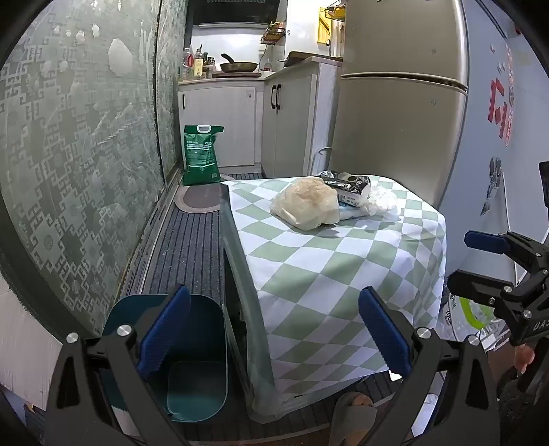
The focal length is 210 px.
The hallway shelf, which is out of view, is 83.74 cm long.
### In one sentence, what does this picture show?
It shows a robot gripper's view of a kitchen area with a checkered table, a large grey fridge and a dark container on the floor.

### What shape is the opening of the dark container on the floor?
A rectangle with rounded corners

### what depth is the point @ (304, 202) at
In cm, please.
Looks like 22.1 cm.

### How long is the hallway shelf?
83.74 cm

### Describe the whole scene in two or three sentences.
A table with a green and white checkered cover stands in a kitchen area, with a few crumpled and shiny items on top. A dark open container sits on the floor to its left, and a cabinet with a pan on it is in the background. Black and blue gripper parts reach in from the bottom and right edges.

